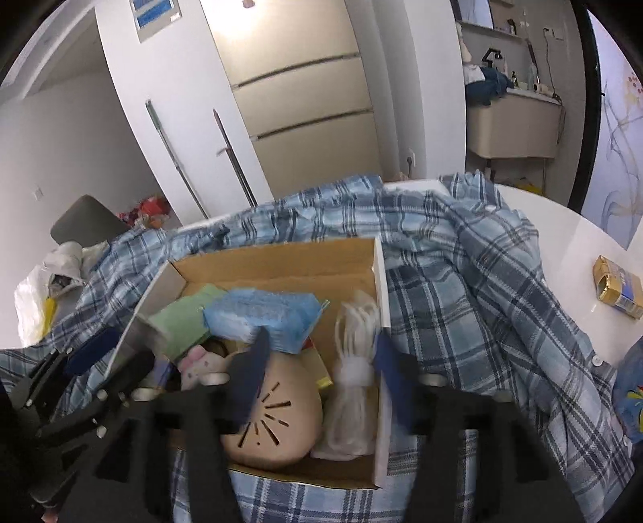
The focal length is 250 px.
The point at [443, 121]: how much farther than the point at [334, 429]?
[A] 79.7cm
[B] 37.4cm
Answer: [A]
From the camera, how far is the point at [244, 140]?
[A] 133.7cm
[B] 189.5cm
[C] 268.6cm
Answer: [A]
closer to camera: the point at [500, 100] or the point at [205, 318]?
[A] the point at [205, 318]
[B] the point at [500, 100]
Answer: [A]
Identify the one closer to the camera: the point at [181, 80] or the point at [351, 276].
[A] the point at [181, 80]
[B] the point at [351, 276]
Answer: [B]
